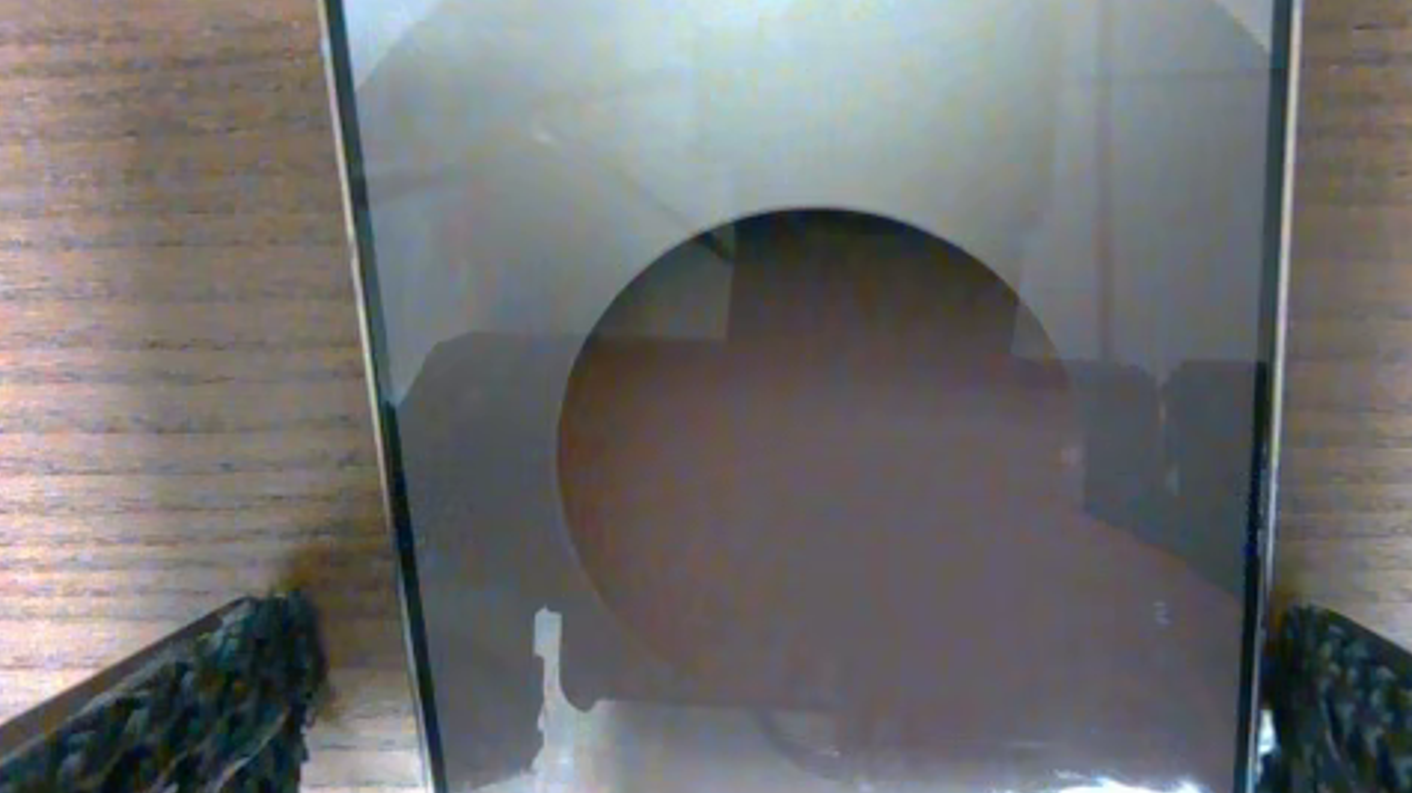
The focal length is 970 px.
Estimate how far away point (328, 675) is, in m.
0.100
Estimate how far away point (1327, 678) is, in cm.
8.5
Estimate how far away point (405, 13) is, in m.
0.078
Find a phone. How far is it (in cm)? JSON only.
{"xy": [815, 105], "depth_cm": 7.9}
